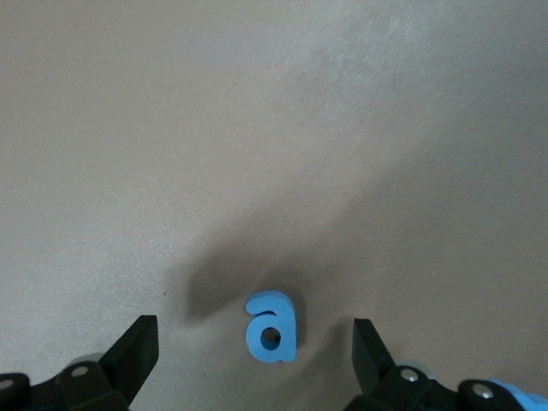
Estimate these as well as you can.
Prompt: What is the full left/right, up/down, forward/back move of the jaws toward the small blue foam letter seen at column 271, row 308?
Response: 8 mm right, 16 mm up and 7 mm back

